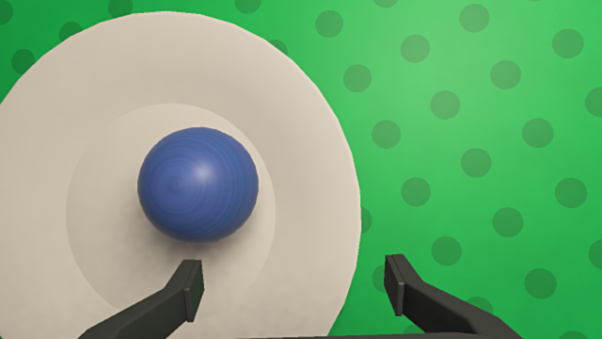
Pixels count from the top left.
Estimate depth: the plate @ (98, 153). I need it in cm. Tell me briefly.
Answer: The plate @ (98, 153) has a depth from the camera of 27cm.
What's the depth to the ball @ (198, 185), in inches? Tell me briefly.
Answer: Measured from the camera, the ball @ (198, 185) is 8in away.
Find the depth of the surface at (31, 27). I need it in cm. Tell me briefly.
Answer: From the viewpoint of this photo, the surface at (31, 27) is 29cm away.
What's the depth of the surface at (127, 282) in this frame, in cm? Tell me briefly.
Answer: The surface at (127, 282) is at a depth of 27cm.
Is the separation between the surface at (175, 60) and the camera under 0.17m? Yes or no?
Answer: no
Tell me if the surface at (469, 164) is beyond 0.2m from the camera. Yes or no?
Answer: yes
